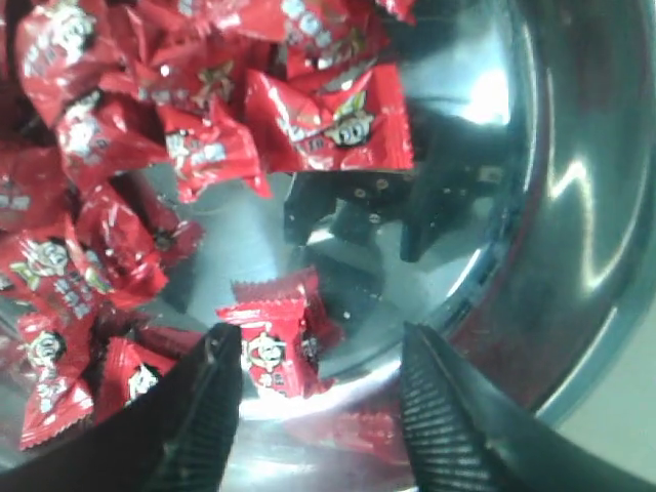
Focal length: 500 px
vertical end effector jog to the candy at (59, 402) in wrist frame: Down: 0.039 m.
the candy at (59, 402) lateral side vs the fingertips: Left.
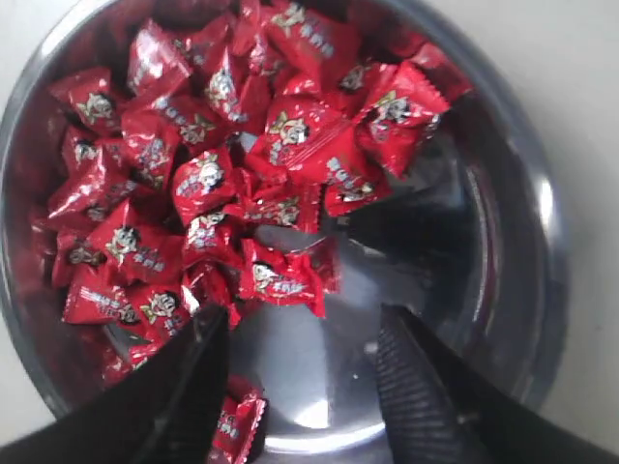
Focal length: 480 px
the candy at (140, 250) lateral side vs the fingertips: Left.
